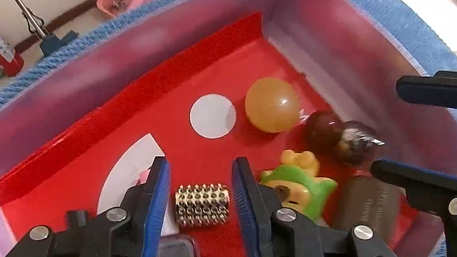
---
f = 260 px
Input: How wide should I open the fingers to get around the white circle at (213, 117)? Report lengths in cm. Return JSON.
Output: {"value_cm": 3.2}
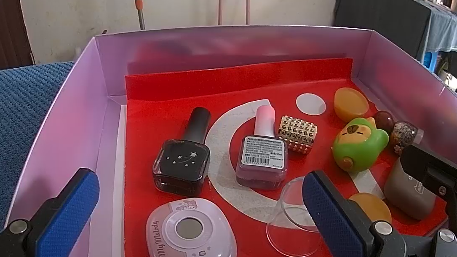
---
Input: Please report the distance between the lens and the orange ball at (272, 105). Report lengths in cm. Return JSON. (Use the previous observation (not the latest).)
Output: {"value_cm": 16.2}
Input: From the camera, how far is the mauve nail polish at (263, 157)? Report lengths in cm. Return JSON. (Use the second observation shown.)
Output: {"value_cm": 16.7}
